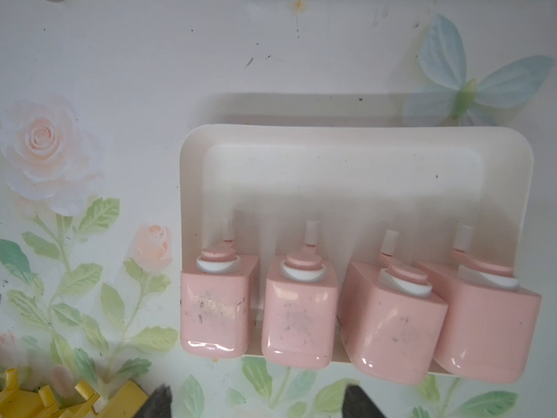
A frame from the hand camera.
Query: Looking at the image, is the white storage box near <342, 177> situated on the gripper's left or right?
A) right
B) left
Result: A
Query: Which direction along the image's vertical axis must the gripper shift to point at the white storage box near <342, 177>?
A) down
B) up
Result: B
Query: Depth of the white storage box near <342, 177> from the viewer?
A) 125.7 cm
B) 57.8 cm
C) 12.2 cm
D) 26.6 cm
Result: D
